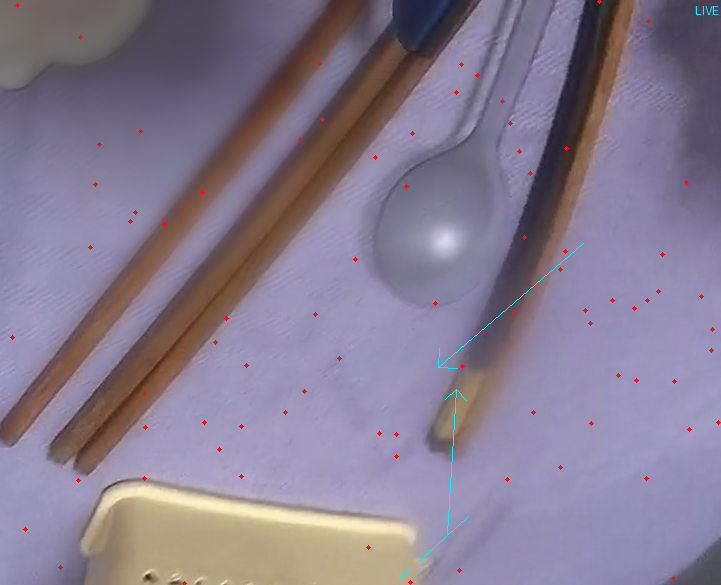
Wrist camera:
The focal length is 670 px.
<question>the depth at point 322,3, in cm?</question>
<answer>~13.0 cm</answer>
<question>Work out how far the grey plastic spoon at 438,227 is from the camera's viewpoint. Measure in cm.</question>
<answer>~15.9 cm</answer>
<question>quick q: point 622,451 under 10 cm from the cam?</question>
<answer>no</answer>
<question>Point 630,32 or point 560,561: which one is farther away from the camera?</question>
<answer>point 560,561</answer>
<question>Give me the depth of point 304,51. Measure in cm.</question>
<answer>~13.4 cm</answer>
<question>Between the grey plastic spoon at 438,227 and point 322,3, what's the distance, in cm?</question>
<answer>~5.9 cm</answer>
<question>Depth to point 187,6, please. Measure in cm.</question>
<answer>~12.4 cm</answer>
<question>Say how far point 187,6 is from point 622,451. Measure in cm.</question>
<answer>~24.7 cm</answer>
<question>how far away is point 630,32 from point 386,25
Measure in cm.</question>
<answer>~6.6 cm</answer>
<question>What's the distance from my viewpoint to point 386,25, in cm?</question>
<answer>~13.6 cm</answer>
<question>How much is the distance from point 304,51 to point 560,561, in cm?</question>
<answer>~30.8 cm</answer>
